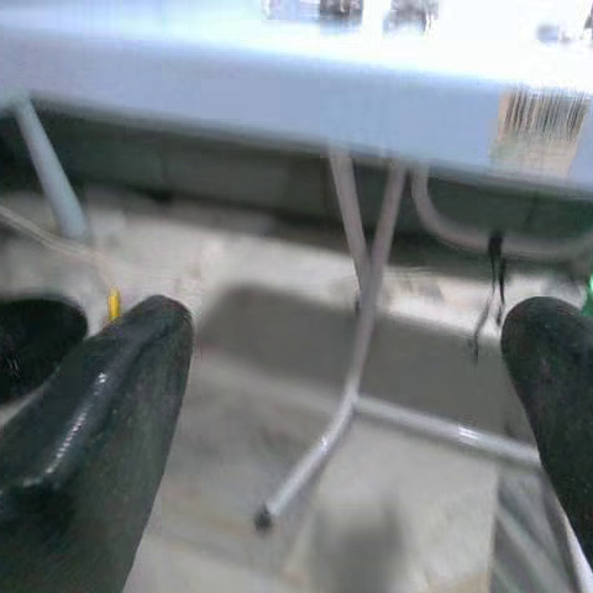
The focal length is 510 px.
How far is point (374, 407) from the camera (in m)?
0.850
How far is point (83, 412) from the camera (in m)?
0.061
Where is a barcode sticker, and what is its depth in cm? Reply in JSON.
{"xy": [540, 122], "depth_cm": 19.5}
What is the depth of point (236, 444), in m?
0.951
